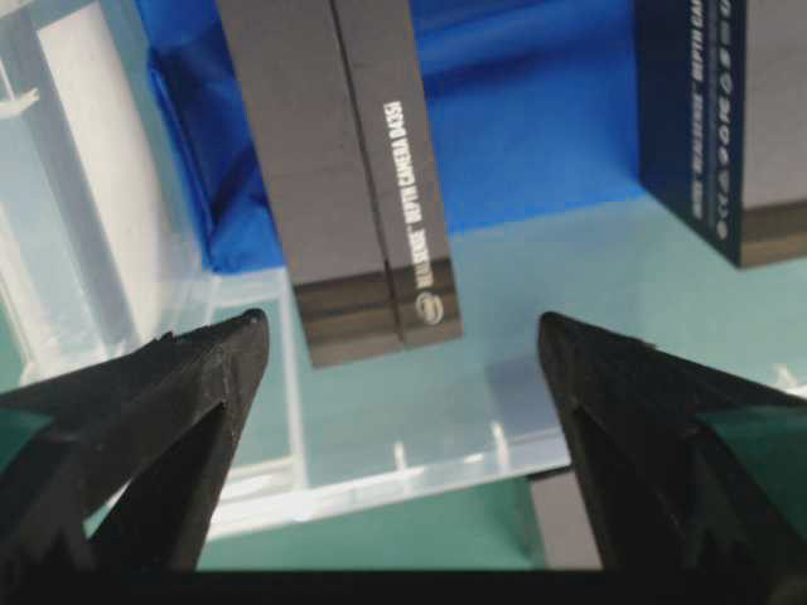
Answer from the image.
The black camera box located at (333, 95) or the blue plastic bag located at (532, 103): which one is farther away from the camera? The blue plastic bag
